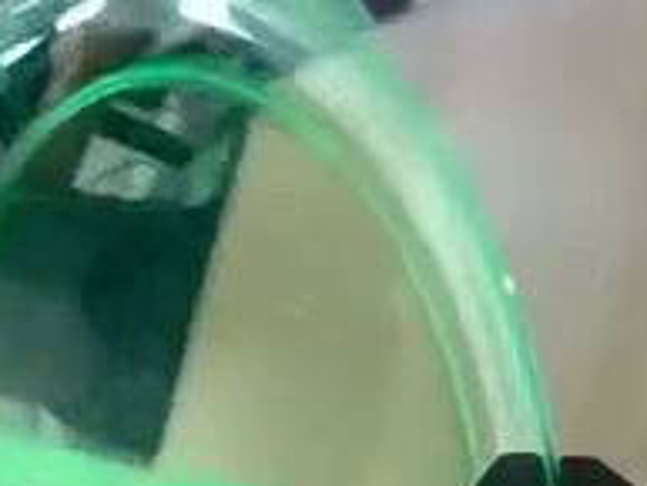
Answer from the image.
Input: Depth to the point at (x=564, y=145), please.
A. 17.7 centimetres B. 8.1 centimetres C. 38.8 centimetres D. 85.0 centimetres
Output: A
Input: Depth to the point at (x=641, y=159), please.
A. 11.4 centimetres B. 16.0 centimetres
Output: B
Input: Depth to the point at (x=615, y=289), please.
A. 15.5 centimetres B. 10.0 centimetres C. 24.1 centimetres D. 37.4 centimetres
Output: A
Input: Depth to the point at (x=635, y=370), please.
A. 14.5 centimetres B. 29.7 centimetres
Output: A
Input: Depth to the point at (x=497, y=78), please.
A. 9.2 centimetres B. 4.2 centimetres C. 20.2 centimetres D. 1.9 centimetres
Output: C
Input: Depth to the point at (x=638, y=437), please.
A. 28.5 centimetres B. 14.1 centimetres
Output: B
